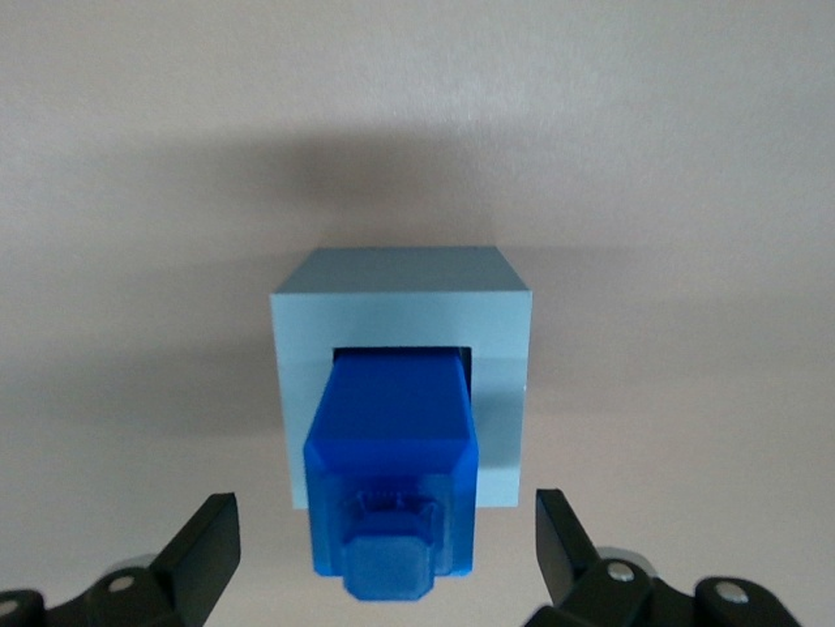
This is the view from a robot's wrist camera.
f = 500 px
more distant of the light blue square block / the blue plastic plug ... The light blue square block
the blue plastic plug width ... 43 mm
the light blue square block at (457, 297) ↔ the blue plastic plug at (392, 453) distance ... 65 mm
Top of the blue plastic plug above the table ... 153 mm
